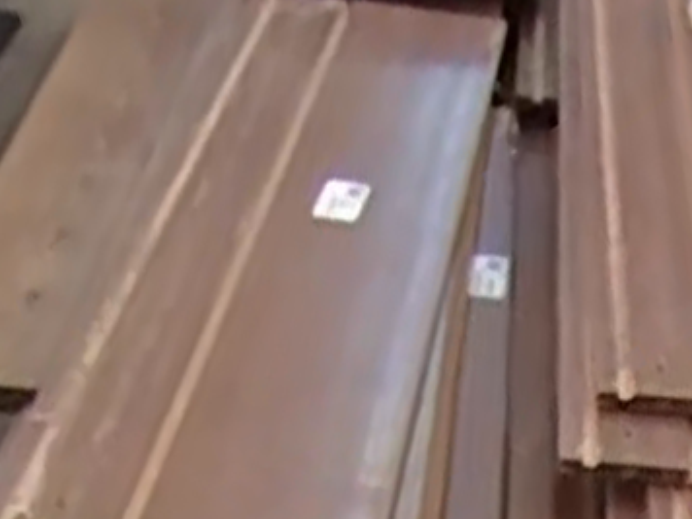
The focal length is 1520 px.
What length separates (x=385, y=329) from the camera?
50.88 inches

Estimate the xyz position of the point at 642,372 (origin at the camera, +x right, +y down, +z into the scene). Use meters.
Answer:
(0.232, 0.088, 1.170)

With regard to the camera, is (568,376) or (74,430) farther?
(568,376)

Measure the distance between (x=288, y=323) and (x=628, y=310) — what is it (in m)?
0.290

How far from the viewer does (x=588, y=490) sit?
116.3 cm

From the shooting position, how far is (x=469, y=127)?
5.274 ft

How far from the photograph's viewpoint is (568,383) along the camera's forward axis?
122.2 cm

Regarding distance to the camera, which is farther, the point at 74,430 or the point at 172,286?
the point at 172,286

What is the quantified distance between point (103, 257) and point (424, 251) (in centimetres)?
29.7

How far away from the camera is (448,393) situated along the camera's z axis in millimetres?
1282

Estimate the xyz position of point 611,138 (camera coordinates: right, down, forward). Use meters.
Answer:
(0.275, -0.125, 1.568)

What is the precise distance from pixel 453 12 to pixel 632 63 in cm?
22.3

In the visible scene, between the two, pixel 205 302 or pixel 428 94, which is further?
pixel 428 94

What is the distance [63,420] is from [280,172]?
48.6cm

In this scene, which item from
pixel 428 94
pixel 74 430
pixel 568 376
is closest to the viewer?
pixel 74 430

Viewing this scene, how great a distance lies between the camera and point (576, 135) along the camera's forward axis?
62.69 inches

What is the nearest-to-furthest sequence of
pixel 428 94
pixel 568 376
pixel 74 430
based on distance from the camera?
pixel 74 430, pixel 568 376, pixel 428 94

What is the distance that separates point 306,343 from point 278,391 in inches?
2.98

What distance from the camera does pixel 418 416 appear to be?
1240mm

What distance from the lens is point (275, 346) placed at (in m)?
1.258

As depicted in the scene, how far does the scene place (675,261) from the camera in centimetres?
137.1

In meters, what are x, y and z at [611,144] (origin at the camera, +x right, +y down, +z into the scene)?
(0.273, -0.118, 1.557)

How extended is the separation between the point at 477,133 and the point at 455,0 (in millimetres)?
271
